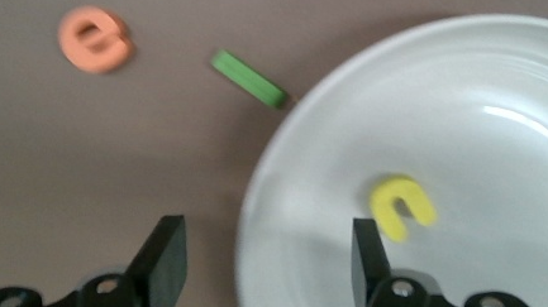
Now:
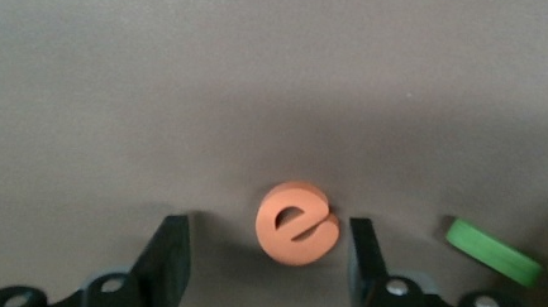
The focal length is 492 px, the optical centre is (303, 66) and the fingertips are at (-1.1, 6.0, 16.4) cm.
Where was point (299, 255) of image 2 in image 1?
[97, 65]
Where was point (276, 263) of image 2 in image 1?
[78, 69]
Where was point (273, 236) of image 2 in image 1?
[75, 48]
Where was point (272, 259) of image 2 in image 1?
[75, 66]
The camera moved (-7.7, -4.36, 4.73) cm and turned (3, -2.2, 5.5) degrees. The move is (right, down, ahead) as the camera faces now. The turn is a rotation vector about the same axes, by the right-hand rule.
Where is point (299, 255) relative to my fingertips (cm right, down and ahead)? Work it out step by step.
In image 1: (97, 65)
Lens distortion: small
Corrected for the turn = (97, 65) rotated by (-3, 2.2, -5.5) degrees = (120, 109)
Shift in x = 120 - 299 = -179 px
Pixels from centre = 120 - 303 = -183 px
Depth = (focal length * move right - pixels from centre * move ahead) / shift = (492 * (-7.7) - (-183) * 4.73) / (-179) = (-3788.4 - (-865.59)) / (-179) = -2922.81 / (-179) = 16.3 cm
Right of the camera = (x - centre x) * depth / focal length = (299 - 303) * 16.3 / 492 = -0.1 cm
Down from the camera = (y - centre y) * depth / focal length = (255 - 66) * 16.3 / 492 = 6.3 cm
From the fingertips = (right, down, depth) - fingertips = (-0.1, 6.3, 16.3) - (-1.1, 6.0, 16.4) = (1.0, 0.3, -0.1) cm
Between the fingers? yes
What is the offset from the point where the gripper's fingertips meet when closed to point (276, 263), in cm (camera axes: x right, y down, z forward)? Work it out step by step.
In image 1: (78, 69)
Lens distortion: small
Corrected for the turn = (78, 69) rotated by (-3, 2.2, -5.5) degrees = (102, 115)
Shift in x = 102 - 276 = -174 px
Pixels from centre = 102 - 303 = -201 px
Depth = (focal length * move right - pixels from centre * move ahead) / shift = (492 * (-7.7) - (-201) * 4.73) / (-174) = (-3788.4 - (-950.73)) / (-174) = -2837.67 / (-174) = 16.3 cm
Right of the camera = (x - centre x) * depth / focal length = (276 - 303) * 16.3 / 492 = -0.9 cm
Down from the camera = (y - centre y) * depth / focal length = (263 - 66) * 16.3 / 492 = 6.5 cm
From the fingertips = (right, down, depth) - fingertips = (-0.9, 6.5, 16.3) - (-1.1, 6.0, 16.4) = (0.2, 0.5, -0.1) cm
Between the fingers? yes
